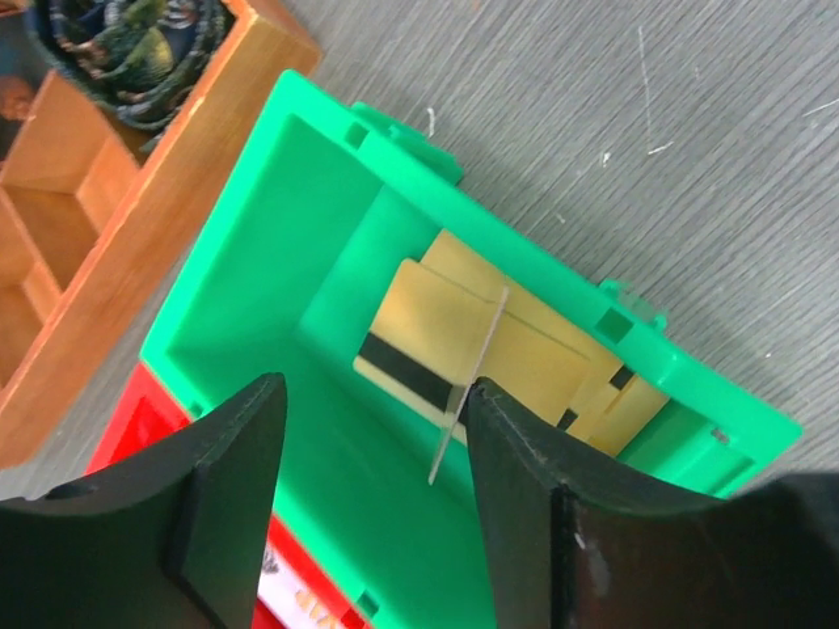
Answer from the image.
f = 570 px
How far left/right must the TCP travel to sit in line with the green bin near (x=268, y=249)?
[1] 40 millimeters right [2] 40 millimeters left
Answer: [2] 40 millimeters left
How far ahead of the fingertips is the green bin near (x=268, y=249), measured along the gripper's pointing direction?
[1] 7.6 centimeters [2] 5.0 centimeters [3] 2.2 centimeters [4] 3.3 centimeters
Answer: [1] 7.6 centimeters
